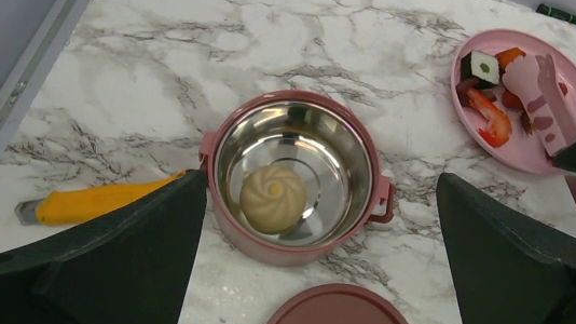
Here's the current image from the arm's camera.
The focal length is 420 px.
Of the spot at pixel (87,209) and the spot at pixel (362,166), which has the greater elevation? the spot at pixel (362,166)
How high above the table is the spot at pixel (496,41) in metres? 0.015 m
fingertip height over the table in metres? 0.254 m
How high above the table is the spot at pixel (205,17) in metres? 0.000 m
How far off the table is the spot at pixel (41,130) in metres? 0.000 m
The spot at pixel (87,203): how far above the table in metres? 0.017 m
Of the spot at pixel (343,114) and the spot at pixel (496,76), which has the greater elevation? the spot at pixel (343,114)
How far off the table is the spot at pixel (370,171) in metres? 0.059 m
